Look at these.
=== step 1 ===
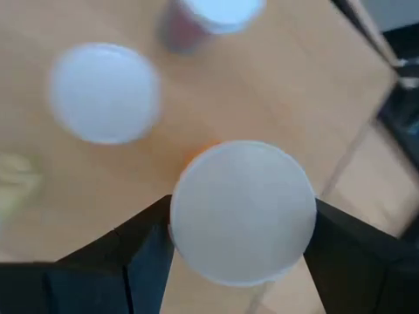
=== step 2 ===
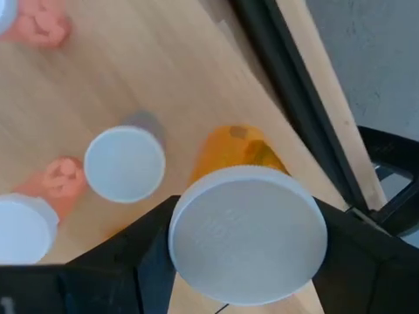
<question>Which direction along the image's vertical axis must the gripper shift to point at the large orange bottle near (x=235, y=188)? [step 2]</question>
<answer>Up</answer>
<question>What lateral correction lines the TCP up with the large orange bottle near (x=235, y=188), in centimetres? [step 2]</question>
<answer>Left by 0.4 cm</answer>
